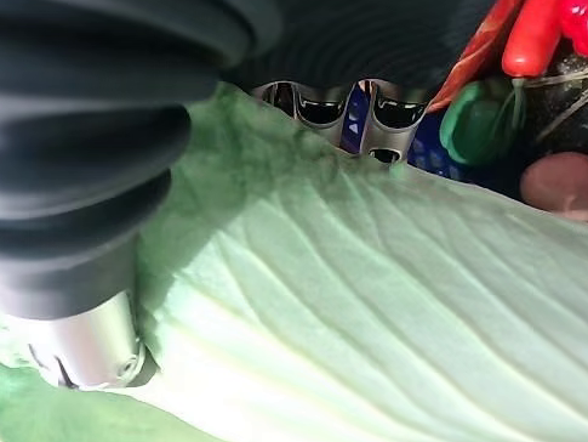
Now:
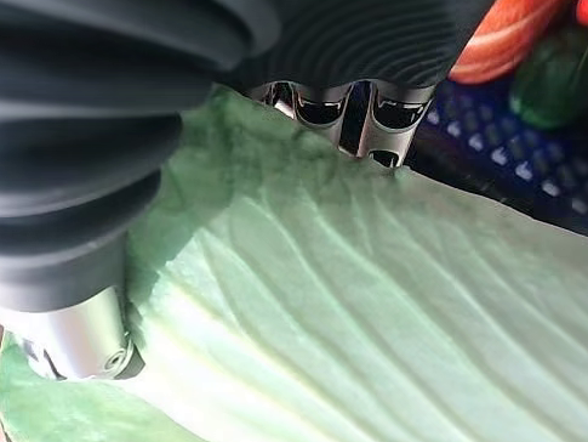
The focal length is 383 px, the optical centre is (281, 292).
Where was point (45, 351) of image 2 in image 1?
on the gripper
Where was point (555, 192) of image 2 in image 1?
hidden
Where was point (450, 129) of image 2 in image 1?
hidden
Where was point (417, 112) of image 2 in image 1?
on the gripper
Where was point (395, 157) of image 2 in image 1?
on the gripper
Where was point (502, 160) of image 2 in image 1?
hidden
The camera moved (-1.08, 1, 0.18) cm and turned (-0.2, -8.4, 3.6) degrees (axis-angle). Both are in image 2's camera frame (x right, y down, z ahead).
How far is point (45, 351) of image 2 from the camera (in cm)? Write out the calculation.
Match in image 1: it moves with the camera, so can't triangulate
Depth ≈ 7.2 cm
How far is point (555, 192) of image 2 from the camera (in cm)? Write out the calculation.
Match in image 1: hidden, so can't triangulate
Depth ≈ 39.3 cm
